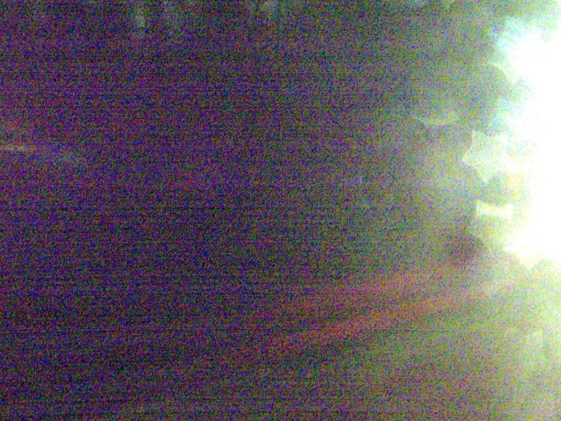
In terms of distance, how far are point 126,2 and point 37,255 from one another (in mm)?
9780

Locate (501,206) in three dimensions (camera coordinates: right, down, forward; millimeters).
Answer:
(3903, -85, 11744)

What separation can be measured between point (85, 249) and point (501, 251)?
6.48 m

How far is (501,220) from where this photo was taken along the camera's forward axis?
10497 millimetres

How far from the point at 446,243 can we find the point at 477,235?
0.48m

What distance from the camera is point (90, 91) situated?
6896 mm

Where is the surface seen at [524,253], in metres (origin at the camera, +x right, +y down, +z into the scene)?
(3.69, 0.61, 10.11)

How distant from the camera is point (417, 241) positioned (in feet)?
35.5

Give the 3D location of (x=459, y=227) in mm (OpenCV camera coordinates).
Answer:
(2700, 221, 10037)

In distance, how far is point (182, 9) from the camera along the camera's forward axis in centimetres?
2452

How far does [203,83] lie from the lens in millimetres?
7251

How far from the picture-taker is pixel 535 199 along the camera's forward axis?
38.4 ft

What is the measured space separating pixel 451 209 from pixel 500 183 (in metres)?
2.24

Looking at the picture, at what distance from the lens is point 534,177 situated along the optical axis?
44.3 feet

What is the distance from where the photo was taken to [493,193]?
1299 centimetres

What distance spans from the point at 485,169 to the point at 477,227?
3982mm

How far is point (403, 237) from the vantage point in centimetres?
1037

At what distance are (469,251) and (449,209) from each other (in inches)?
41.7
